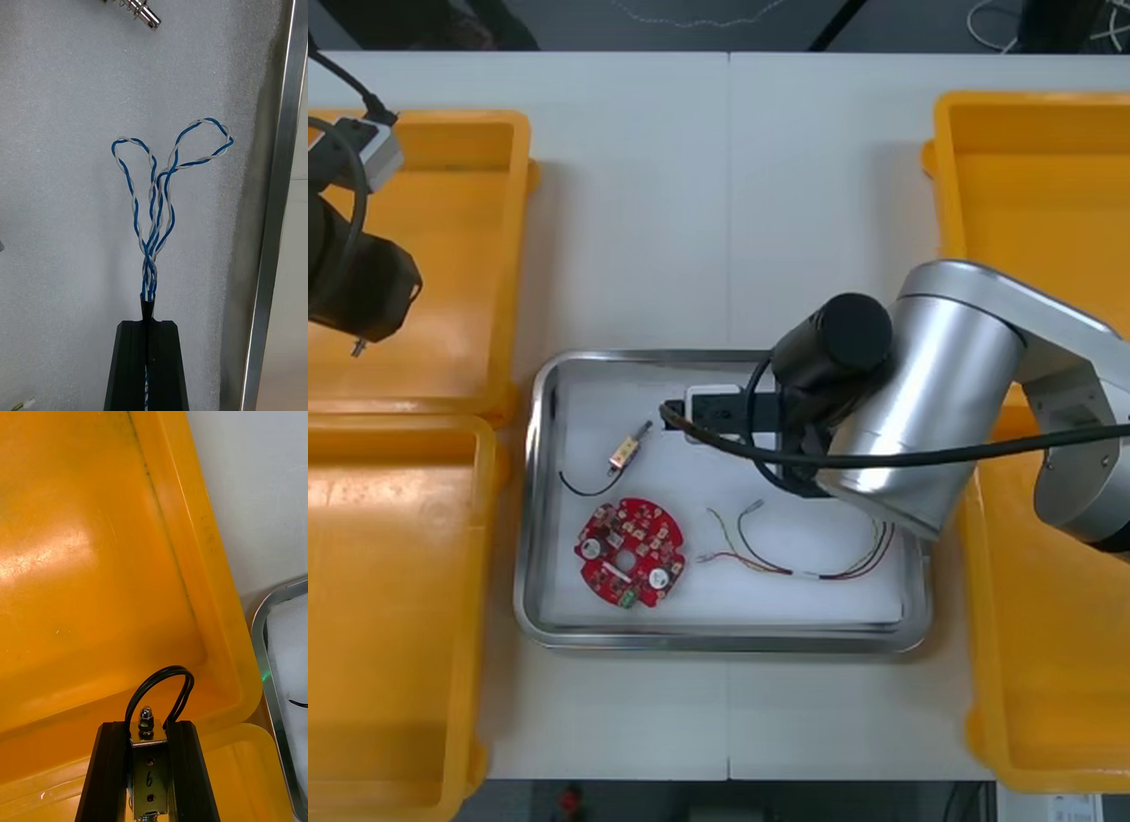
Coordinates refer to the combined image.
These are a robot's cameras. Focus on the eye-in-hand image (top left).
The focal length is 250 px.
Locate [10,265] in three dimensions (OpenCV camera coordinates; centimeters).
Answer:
(-6.9, 3.0, 12.5)

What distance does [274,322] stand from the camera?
18.1 centimetres

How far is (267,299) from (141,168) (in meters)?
0.098

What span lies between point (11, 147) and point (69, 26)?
0.192 ft

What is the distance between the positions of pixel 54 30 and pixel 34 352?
161 millimetres

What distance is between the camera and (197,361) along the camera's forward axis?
0.172 meters

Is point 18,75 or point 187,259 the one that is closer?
point 18,75

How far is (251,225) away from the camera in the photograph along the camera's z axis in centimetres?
15.3

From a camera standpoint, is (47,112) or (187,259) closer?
(47,112)

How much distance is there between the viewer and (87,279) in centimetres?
13.7

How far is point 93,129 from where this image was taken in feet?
0.395

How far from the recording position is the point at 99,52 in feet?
0.372

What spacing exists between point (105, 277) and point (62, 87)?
9.7 cm

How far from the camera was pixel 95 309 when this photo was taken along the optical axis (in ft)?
0.464

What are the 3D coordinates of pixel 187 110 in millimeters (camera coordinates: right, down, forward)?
(20, -49, 129)

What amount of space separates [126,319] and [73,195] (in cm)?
7.9

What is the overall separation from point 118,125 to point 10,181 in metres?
0.057

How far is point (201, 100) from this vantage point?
13.0 centimetres

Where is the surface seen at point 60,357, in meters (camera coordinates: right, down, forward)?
(-0.050, 0.087, 0.142)

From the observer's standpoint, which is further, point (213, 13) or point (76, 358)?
point (76, 358)

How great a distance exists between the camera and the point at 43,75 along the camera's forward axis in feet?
0.363
